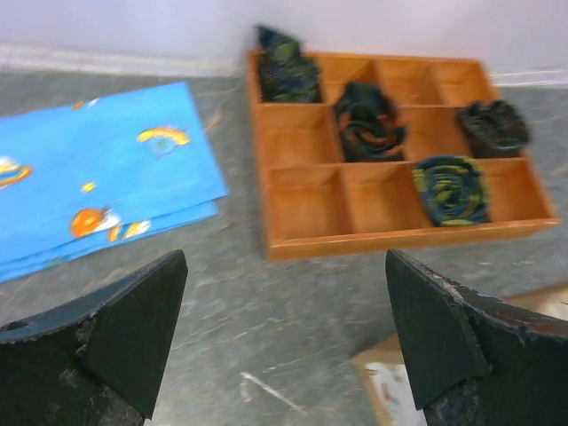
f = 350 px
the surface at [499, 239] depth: 43 cm
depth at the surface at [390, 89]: 50 cm
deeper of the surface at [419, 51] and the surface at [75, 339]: the surface at [419, 51]
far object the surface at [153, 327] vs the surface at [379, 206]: the surface at [379, 206]
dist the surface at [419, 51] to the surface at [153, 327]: 52 cm
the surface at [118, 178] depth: 37 cm
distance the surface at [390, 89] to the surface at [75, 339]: 52 cm
